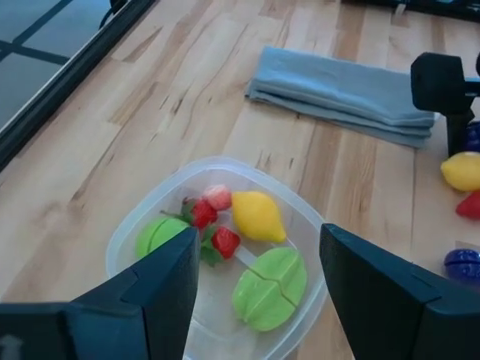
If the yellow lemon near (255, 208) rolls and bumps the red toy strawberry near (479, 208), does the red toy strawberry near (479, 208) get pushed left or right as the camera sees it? right
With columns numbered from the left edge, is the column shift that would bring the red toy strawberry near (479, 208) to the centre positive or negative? negative
